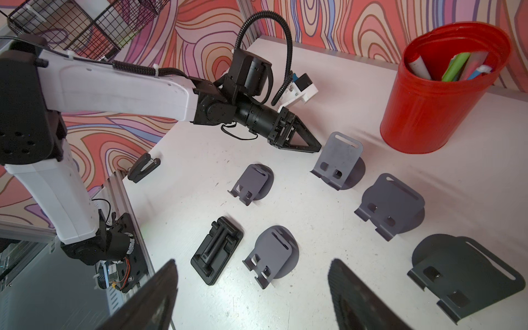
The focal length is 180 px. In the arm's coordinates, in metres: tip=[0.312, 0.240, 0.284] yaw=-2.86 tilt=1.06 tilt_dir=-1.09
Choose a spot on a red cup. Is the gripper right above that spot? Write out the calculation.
Red cup: pixel (428, 106)
Spot straight below the gripper: (308, 283)
Error right in the image ~ 0.201 m
Error up in the image ~ 0.195 m
Image right, in the arm's axes = (cos(yaw), sin(yaw)) = (cos(-2.86), sin(-2.86)) = (-0.961, -0.278)
Image up, in the arm's axes = (-sin(yaw), cos(yaw)) = (0.278, -0.961)
Move = error right * image right + error up * image up = 0.201 * (-0.961, -0.278) + 0.195 * (0.278, -0.961) = (-0.139, -0.243) m
Goal = tip + move = (0.312, 0.240) + (-0.139, -0.243) = (0.173, -0.003) m
Distance to move = sqrt((-0.139)**2 + (-0.243)**2) = 0.280 m
Lined up (within 0.02 m)? 0.280 >= 0.02, so no
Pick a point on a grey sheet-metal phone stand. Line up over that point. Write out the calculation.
Grey sheet-metal phone stand: pixel (393, 205)
Spot straight below the gripper: (308, 283)
Error right in the image ~ 0.139 m
Error up in the image ~ 0.090 m
Image right, in the arm's axes = (cos(yaw), sin(yaw)) = (cos(-2.86), sin(-2.86)) = (-0.961, -0.278)
Image up, in the arm's axes = (-sin(yaw), cos(yaw)) = (0.278, -0.961)
Move = error right * image right + error up * image up = 0.139 * (-0.961, -0.278) + 0.090 * (0.278, -0.961) = (-0.109, -0.125) m
Goal = tip + move = (0.312, 0.240) + (-0.109, -0.125) = (0.203, 0.115) m
Distance to move = sqrt((-0.109)**2 + (-0.125)**2) = 0.166 m
Lined up before moving (within 0.02 m)? 0.166 >= 0.02, so no
